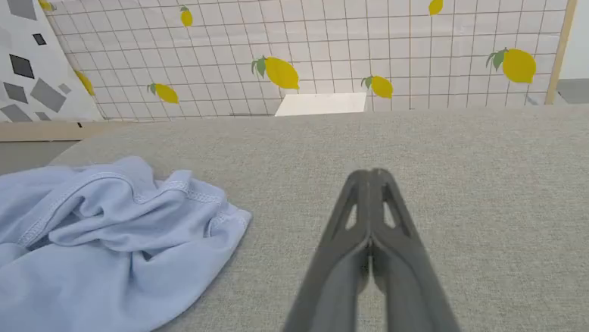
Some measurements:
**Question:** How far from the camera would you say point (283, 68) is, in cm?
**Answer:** ~96.6 cm.

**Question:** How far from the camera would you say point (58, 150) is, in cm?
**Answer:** ~125.9 cm.

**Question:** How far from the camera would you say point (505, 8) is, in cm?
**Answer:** ~75.0 cm.

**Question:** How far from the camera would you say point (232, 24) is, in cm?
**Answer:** ~92.4 cm.

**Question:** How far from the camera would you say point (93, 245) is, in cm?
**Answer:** ~27.1 cm.

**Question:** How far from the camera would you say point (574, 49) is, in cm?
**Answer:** ~93.2 cm.

